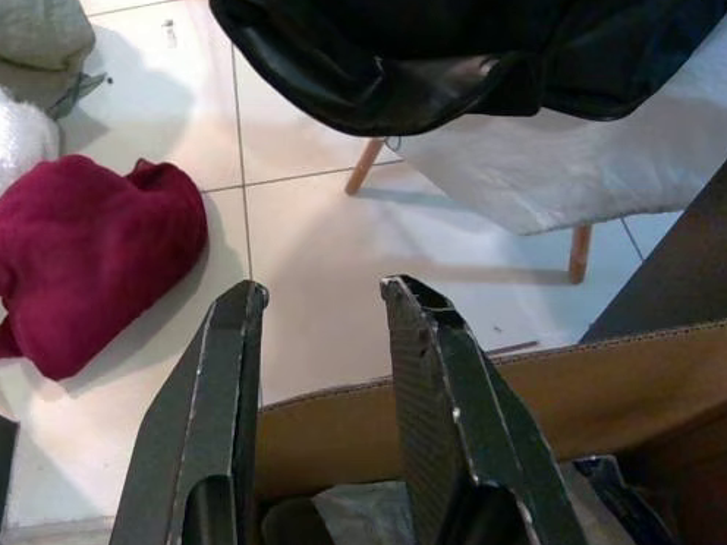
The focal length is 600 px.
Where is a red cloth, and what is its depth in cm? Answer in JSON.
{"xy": [81, 243], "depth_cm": 80.8}
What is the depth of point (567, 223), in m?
0.689
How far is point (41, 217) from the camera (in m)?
0.792
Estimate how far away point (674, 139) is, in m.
0.540
